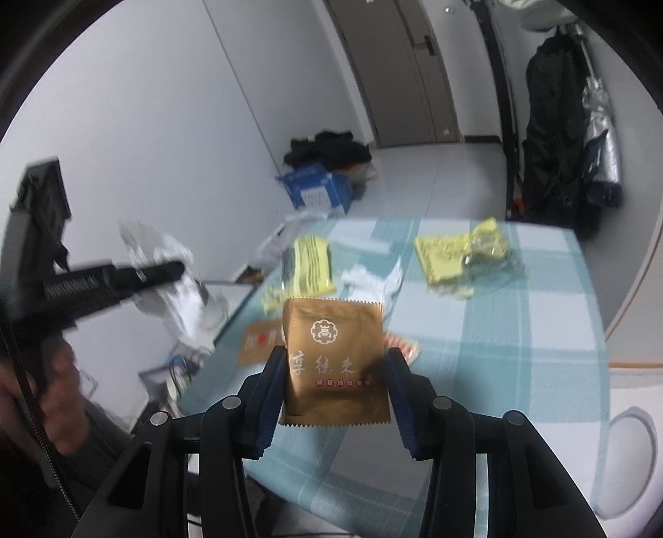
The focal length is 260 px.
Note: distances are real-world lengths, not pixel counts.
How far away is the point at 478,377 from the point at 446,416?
0.141 m

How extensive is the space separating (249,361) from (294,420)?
0.615 feet

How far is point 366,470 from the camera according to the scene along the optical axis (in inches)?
6.07

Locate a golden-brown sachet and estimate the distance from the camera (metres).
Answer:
(336, 361), 0.107 metres

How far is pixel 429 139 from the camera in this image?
1.916m

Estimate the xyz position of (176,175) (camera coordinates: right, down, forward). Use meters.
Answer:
(-0.609, -0.419, 0.750)

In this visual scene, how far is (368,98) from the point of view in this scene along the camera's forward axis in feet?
6.034

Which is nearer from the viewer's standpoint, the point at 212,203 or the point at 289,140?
the point at 212,203

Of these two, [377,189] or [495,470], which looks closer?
[495,470]

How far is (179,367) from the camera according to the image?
70.7 centimetres

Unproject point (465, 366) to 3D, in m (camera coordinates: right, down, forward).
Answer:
(0.106, 0.066, 0.188)

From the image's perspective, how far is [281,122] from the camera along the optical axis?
1184mm

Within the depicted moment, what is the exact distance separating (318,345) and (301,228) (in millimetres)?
1033

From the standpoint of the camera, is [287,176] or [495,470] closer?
[495,470]

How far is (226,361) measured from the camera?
10.78 inches

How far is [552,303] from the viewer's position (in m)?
0.187

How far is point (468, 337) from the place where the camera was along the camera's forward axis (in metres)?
0.205

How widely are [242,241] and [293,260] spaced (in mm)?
834
